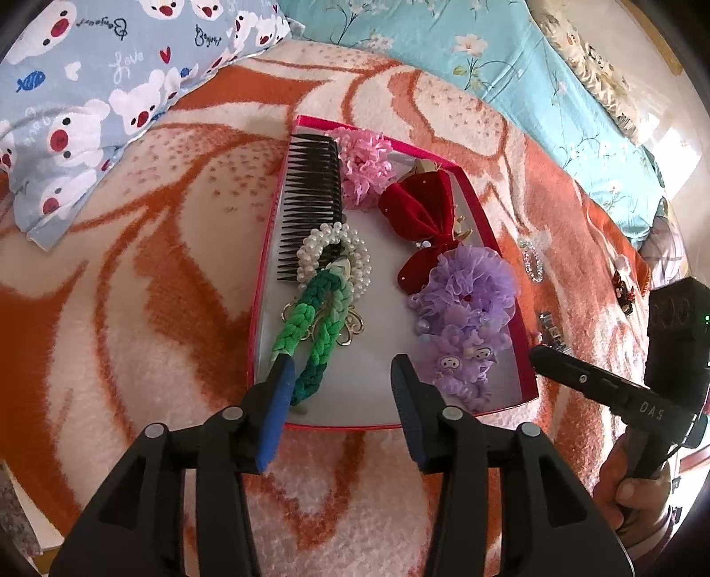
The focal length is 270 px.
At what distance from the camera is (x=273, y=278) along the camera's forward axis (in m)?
0.17

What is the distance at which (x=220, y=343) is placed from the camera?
144mm

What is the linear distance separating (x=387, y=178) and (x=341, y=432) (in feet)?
0.64

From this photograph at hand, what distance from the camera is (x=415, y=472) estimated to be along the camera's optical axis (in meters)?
0.14

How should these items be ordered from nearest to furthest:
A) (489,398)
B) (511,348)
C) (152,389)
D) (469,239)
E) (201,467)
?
(201,467) → (152,389) → (489,398) → (511,348) → (469,239)

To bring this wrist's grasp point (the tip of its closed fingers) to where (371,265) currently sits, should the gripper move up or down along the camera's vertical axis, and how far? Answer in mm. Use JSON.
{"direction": "up", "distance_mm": 54}

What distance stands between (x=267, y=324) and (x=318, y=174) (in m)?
0.13

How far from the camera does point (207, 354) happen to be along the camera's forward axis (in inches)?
5.41

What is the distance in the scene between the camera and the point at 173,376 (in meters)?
0.12

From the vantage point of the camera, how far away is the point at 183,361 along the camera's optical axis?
5.08 inches

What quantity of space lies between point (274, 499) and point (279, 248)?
158mm

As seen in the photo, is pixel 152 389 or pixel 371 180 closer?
pixel 152 389

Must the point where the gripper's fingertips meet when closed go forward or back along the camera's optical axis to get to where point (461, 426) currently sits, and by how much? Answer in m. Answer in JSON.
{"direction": "back", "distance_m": 0.062}

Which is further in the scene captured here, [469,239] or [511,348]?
[469,239]

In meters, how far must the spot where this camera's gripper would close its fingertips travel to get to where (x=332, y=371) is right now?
0.03

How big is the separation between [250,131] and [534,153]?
53.1 cm

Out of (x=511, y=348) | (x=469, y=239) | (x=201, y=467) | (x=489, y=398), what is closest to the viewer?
(x=201, y=467)

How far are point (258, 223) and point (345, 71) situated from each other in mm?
359

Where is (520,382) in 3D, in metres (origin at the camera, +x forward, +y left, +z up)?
(0.187, -0.152, -0.078)

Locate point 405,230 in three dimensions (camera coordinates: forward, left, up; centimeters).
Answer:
(21.6, -5.2, 4.9)

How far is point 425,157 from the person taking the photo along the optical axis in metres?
0.29

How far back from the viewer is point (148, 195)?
179mm

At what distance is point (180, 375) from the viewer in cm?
12.4

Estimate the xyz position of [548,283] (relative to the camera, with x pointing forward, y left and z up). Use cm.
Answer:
(31.6, -30.2, 1.0)

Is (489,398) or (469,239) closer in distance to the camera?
(489,398)

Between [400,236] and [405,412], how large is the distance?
172 millimetres

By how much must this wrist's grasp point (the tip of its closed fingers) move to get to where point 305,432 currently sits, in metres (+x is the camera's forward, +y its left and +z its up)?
(0.001, 0.019, -0.041)
